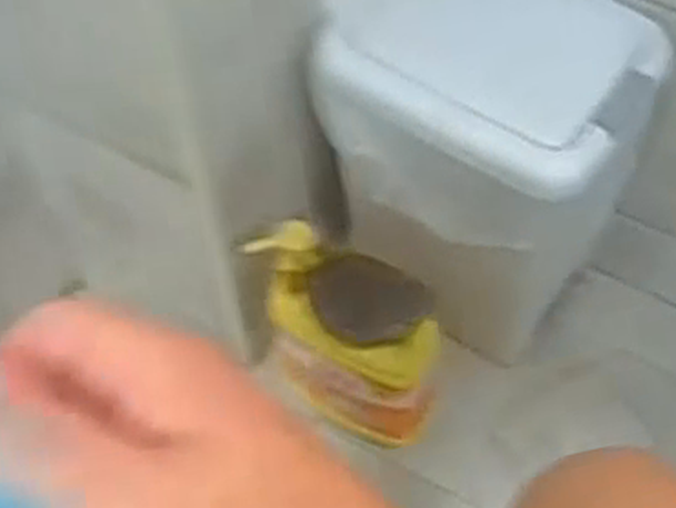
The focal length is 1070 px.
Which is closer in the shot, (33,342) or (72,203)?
(33,342)

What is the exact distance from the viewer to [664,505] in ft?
1.453

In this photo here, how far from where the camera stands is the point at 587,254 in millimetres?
1071

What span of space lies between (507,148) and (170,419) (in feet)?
1.897

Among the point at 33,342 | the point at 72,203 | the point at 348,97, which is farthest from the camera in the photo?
the point at 72,203

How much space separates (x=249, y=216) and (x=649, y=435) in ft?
1.419

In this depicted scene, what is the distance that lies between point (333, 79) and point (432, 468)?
397 mm

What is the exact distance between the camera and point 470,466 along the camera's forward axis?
40.17 inches

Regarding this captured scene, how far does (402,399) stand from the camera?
0.930 metres

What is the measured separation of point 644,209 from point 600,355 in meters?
0.164

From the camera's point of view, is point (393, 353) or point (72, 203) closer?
point (393, 353)

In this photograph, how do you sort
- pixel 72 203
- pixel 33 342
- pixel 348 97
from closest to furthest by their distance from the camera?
pixel 33 342 → pixel 348 97 → pixel 72 203

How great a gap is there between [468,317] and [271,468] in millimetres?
787

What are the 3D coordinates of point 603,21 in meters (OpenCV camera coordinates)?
(0.208, -0.182, 0.831)

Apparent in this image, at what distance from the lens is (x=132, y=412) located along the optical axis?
0.885 feet

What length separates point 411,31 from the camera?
83.7cm

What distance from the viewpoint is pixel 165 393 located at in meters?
0.271

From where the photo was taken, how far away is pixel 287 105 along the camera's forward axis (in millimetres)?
882

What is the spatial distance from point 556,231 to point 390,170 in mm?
228

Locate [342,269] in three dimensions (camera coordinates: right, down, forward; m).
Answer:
(0.005, 0.013, 0.887)

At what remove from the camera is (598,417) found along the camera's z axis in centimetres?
100.3

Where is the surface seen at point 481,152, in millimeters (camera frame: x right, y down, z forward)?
(109, -77, 813)
